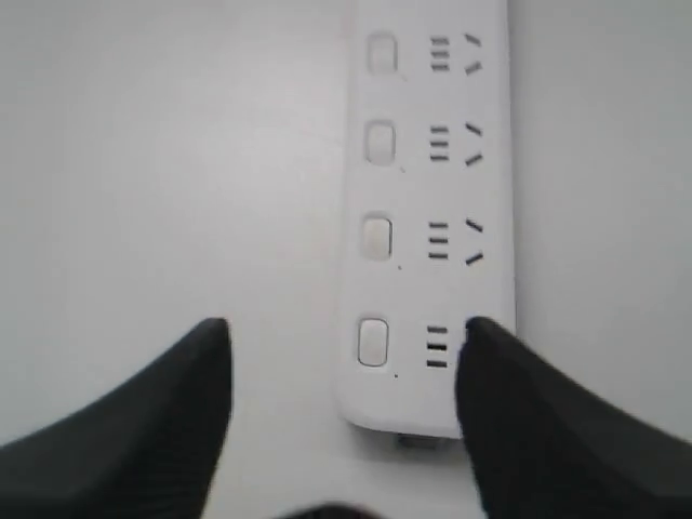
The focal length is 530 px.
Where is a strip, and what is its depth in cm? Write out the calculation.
Position in the image: (433, 216)
Opposite edges: (344, 221), (513, 221)
Span in the image = 513 - 344 = 169 px
Physical span ≈ 7.3 cm
Depth = focal length × physical span / span in the image = 530 × 7.3 / 169 = 22.9 cm
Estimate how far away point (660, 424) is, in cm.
22.8
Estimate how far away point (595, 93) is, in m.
0.270
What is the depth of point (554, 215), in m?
0.254
